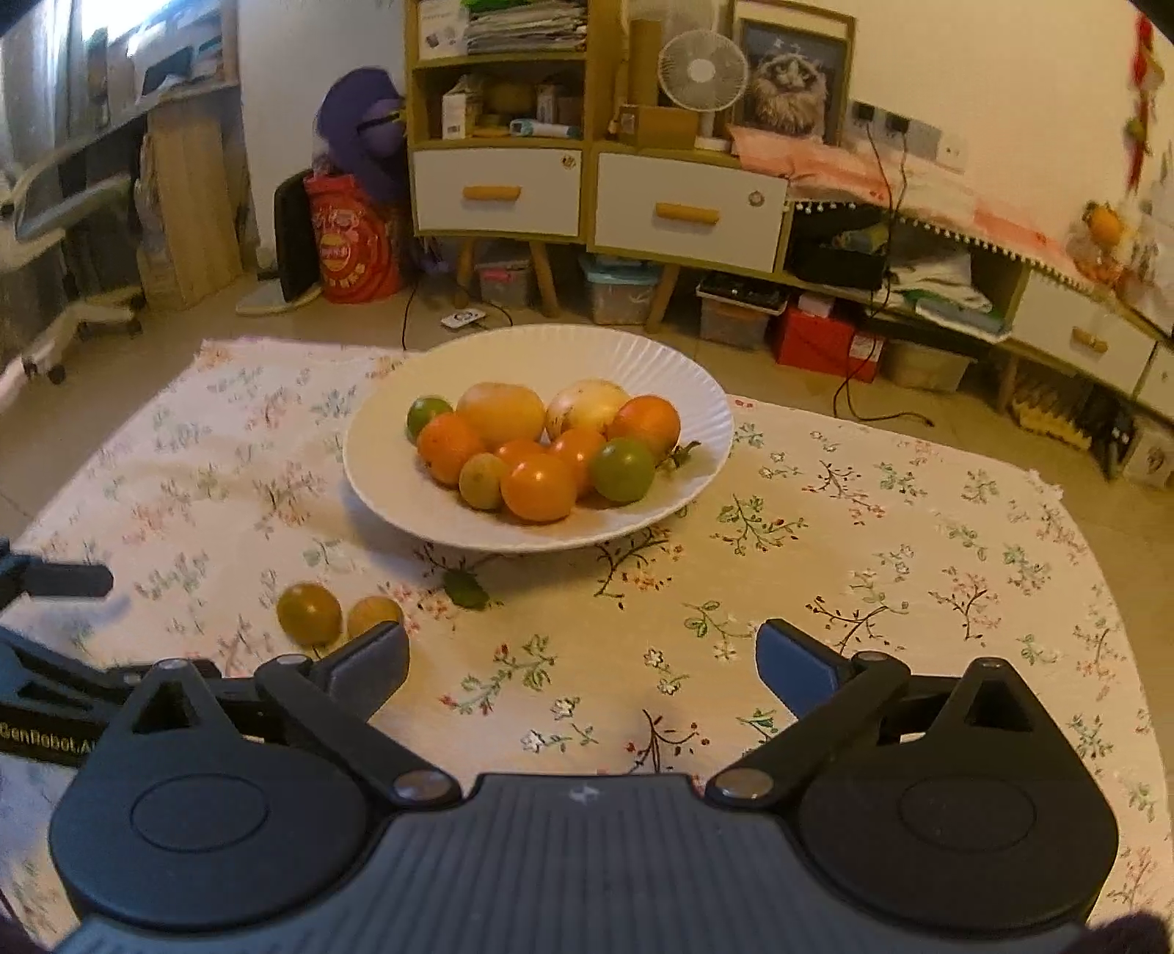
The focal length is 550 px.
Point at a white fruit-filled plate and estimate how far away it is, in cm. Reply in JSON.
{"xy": [544, 359], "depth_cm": 35.5}
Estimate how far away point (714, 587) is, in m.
0.256
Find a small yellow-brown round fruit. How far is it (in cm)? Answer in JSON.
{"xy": [307, 607], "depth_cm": 21.5}
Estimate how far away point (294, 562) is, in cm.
25.8
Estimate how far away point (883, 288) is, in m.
0.893
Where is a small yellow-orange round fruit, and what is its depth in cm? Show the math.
Pixel: (540, 488)
Opposite edges: (504, 499), (574, 481)
Span in the image = √((574 − 504)² + (499 − 481)²) = 72 px
True span ≈ 3.1 cm
Depth = focal length × true span ÷ span in the image = 550 × 3.1 ÷ 72 = 23.7 cm
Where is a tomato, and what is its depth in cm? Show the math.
Pixel: (621, 468)
Opposite edges: (602, 495), (646, 446)
Span in the image = √((646 − 602)² + (495 − 446)²) = 66 px
True span ≈ 3.0 cm
Depth = focal length × true span ÷ span in the image = 550 × 3.0 ÷ 66 = 25.0 cm
